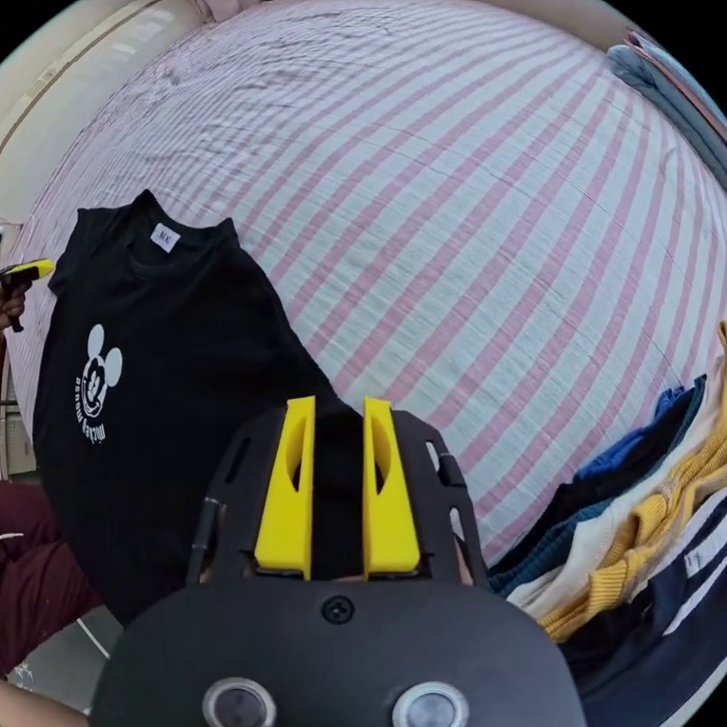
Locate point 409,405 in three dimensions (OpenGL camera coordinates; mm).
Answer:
(33, -29, -185)

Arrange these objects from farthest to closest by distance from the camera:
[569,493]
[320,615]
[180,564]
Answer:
[180,564]
[569,493]
[320,615]

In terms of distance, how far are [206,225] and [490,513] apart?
1.232ft

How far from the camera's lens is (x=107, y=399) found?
0.237 metres

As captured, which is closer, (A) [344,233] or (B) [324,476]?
(B) [324,476]

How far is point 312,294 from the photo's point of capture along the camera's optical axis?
209mm

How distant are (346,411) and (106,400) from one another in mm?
320

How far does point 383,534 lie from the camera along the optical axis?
60 mm

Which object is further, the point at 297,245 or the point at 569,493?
the point at 297,245

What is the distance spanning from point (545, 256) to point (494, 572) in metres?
0.248

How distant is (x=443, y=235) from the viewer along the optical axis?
0.643ft

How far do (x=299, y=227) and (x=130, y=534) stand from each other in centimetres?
40.9

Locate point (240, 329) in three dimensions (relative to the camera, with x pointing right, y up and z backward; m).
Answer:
(-0.104, 0.031, -0.212)

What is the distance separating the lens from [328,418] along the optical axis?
180 millimetres

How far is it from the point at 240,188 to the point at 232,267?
0.345 feet

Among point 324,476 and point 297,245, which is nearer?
point 324,476

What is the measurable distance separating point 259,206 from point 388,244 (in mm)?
138

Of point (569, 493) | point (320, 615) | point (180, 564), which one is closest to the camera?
point (320, 615)

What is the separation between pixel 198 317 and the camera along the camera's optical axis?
0.222 m

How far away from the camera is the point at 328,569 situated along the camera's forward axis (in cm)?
16.8

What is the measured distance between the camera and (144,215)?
0.876 ft

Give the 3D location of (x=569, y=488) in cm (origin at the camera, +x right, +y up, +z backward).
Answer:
(15.7, -8.5, -15.1)

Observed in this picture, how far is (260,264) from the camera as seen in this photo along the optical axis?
0.222m
